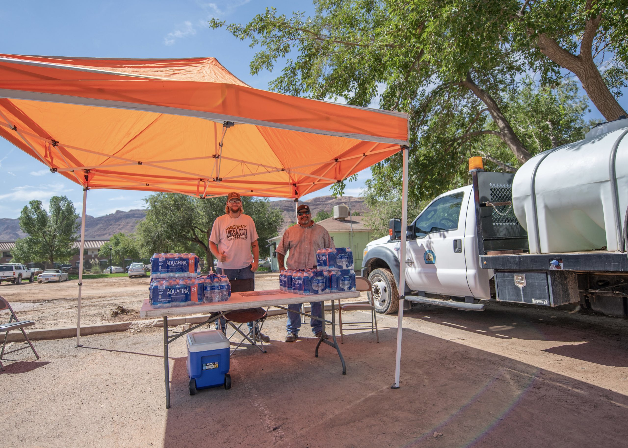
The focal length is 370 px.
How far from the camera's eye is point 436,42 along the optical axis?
728 centimetres

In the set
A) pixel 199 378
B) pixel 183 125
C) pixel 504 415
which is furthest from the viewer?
pixel 183 125

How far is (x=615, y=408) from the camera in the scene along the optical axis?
2996 millimetres

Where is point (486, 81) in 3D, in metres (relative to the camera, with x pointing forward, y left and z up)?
(11.41, -5.32, 4.40)

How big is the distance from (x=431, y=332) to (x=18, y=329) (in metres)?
6.72

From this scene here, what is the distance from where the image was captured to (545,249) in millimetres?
4051

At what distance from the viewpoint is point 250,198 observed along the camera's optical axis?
3216 centimetres

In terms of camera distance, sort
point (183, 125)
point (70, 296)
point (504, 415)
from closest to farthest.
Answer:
point (504, 415) → point (183, 125) → point (70, 296)

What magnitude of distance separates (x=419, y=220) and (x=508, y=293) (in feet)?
7.72

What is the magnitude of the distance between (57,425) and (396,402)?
2871mm

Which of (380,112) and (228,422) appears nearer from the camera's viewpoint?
(228,422)

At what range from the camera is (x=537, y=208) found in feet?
13.5

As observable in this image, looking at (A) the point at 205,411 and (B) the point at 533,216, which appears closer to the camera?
(A) the point at 205,411

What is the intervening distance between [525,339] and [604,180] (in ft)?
8.93

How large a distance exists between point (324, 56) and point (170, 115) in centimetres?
696

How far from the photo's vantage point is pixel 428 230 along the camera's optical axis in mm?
6332

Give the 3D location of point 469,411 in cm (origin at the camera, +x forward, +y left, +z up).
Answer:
(306, -129, -155)

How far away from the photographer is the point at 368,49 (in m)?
9.02

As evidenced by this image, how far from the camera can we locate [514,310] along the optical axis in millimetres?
7418

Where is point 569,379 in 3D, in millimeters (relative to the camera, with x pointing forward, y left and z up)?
(3654, -2518, -1539)

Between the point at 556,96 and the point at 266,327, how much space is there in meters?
16.7

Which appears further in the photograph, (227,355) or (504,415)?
(227,355)

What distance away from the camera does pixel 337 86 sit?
1012cm
